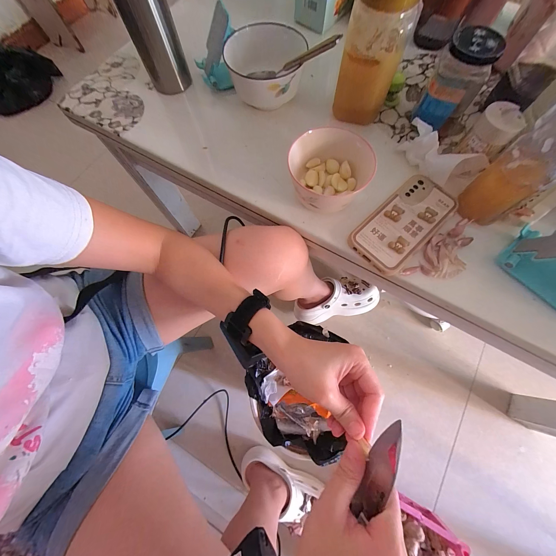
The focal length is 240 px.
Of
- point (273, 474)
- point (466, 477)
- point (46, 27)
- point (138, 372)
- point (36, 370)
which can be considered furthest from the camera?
point (46, 27)

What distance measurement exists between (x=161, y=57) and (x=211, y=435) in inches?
34.53

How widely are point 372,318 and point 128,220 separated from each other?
0.70 meters

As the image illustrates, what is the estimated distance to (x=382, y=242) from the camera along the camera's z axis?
31.9cm

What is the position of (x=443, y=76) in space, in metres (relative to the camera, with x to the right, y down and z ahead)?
(0.229, -0.280, 0.327)

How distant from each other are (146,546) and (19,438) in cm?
18.9

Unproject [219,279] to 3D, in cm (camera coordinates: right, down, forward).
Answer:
(-6.9, 0.2, 27.8)

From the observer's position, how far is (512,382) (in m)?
0.70

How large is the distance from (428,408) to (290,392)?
0.48 metres

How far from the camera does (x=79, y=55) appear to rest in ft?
4.10

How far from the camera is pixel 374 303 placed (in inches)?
27.59

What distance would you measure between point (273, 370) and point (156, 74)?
0.61 metres

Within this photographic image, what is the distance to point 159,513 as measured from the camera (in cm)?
28.9

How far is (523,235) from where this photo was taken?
31.6cm

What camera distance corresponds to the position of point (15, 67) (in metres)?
1.04

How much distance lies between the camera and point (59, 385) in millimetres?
274

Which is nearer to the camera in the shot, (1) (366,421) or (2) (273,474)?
(1) (366,421)

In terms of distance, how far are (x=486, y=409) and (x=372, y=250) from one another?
733mm

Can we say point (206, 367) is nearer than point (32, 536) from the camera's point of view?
No

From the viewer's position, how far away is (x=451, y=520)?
605 millimetres

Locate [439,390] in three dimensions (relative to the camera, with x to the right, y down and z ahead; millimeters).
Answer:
(481, 334, 701)

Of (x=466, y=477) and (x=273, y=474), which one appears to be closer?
(x=273, y=474)

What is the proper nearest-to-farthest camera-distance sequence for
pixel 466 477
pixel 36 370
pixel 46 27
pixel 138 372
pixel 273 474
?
pixel 36 370, pixel 138 372, pixel 273 474, pixel 466 477, pixel 46 27
